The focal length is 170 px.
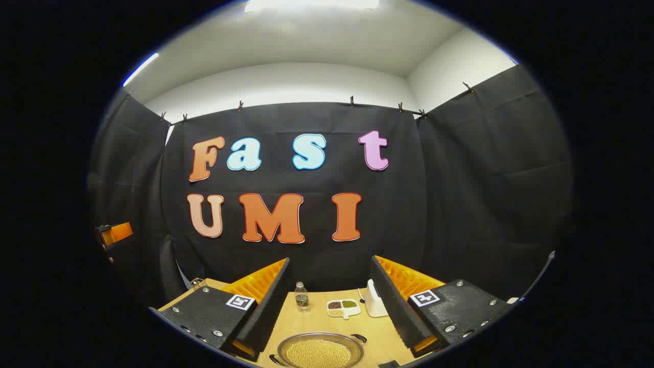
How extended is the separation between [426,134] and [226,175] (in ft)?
4.57

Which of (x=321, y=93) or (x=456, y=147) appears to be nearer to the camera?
(x=456, y=147)

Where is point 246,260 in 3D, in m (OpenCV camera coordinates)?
(-0.474, 0.480, 0.779)

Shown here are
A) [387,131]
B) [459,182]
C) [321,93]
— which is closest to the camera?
[459,182]

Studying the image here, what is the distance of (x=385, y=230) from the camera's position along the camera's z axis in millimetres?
881

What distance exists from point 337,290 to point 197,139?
148.0cm

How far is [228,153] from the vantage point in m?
0.87

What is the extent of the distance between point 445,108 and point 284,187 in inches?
48.16

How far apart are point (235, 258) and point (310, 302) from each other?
51.8cm

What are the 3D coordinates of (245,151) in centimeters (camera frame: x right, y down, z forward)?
(-49.4, -24.9, 87.6)

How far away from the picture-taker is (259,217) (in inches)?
31.93

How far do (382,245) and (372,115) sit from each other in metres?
0.96

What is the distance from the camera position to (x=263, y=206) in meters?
0.82

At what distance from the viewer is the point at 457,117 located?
0.71m

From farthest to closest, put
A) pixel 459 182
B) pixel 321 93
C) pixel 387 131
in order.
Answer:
pixel 321 93 > pixel 387 131 > pixel 459 182

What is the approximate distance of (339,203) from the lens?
34.02 inches

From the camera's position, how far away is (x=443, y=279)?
66.3 centimetres

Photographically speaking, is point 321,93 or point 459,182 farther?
point 321,93

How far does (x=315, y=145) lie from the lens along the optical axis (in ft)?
2.99

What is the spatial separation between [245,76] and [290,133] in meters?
1.21

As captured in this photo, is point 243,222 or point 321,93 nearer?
point 243,222

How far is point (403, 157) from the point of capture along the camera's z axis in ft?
3.19

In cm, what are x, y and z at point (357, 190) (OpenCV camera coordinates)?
(16.4, 1.5, 89.3)
